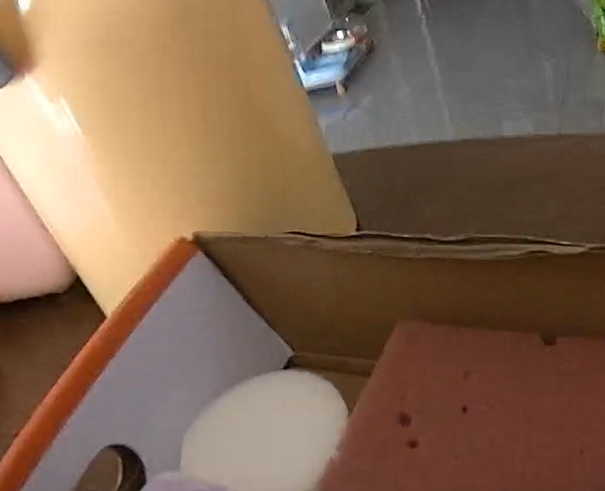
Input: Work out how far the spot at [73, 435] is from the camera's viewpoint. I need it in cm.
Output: 19.4 cm.
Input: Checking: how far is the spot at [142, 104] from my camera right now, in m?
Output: 0.239 m.
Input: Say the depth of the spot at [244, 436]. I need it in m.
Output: 0.208 m.
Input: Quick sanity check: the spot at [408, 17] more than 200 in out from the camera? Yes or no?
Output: No.
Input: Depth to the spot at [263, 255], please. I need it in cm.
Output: 23.9 cm.
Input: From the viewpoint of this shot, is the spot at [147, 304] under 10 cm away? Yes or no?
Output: No.
